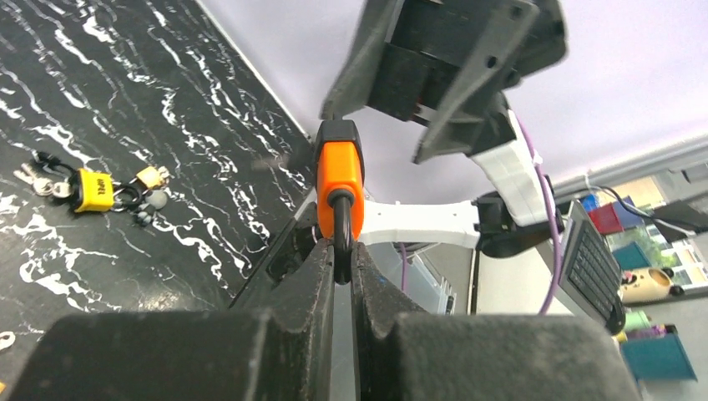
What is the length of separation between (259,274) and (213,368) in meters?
0.590

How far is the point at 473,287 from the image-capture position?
305.4 cm

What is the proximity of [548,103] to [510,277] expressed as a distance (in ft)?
8.433

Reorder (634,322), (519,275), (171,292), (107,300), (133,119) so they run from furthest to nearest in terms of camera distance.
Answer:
(519,275), (634,322), (133,119), (171,292), (107,300)

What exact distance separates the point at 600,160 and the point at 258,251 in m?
0.676

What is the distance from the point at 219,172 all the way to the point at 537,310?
2653 millimetres

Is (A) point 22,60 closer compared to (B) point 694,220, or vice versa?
(A) point 22,60

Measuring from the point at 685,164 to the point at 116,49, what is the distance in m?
0.960

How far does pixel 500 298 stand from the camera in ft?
9.304

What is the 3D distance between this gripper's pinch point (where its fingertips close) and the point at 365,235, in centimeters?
42.7

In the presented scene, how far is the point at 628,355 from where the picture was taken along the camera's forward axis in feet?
6.909

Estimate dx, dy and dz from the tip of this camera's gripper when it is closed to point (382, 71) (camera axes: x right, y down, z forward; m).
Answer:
(0.028, -0.115, 0.115)

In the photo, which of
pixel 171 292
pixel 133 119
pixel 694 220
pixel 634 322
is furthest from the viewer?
pixel 634 322

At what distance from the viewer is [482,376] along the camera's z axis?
0.030 metres

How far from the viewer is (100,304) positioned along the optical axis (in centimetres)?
41.3

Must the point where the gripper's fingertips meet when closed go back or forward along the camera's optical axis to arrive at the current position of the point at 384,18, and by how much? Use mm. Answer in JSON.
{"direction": "forward", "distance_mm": 93}

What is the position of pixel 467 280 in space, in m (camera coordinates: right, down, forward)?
(1.019, 0.644, 3.045)

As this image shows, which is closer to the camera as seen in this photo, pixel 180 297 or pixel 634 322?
pixel 180 297

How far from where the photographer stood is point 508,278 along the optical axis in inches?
115.25

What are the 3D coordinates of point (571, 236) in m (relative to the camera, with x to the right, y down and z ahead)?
(0.426, 0.062, 0.681)

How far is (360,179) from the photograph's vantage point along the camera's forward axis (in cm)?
14.9

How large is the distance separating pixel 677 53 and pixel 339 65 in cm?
57.1

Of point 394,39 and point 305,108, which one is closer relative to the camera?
point 394,39

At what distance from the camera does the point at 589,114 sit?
2.157ft

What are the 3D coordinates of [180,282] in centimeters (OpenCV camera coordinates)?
(-22.8, 10.8, 49.2)

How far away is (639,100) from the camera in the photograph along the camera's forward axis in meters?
0.620

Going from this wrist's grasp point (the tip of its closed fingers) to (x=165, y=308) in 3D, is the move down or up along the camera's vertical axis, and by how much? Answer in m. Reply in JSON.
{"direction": "down", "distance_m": 0.118}
